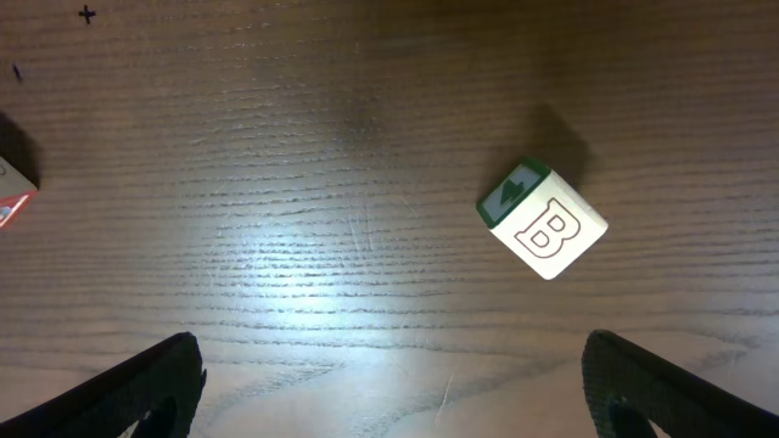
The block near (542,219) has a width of 0.04 m.
